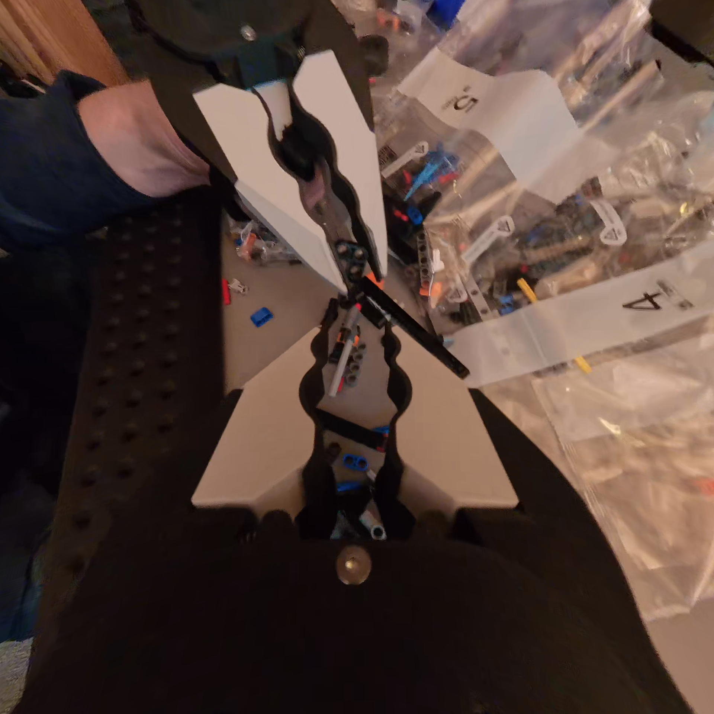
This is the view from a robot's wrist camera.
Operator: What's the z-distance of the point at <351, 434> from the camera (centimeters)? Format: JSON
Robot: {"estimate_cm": 19}
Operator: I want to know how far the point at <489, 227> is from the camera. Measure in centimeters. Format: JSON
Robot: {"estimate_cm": 20}
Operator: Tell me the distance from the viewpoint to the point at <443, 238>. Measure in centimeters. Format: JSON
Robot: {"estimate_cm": 21}
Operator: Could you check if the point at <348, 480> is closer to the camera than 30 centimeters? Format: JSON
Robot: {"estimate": true}
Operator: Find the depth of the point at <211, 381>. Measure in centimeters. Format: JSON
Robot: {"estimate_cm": 20}
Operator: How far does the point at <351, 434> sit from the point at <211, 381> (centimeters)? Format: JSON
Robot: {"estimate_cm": 10}
